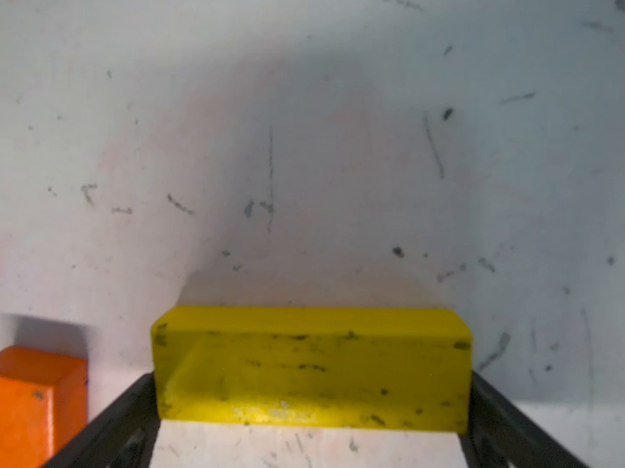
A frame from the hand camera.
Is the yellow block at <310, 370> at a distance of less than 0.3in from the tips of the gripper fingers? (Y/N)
N

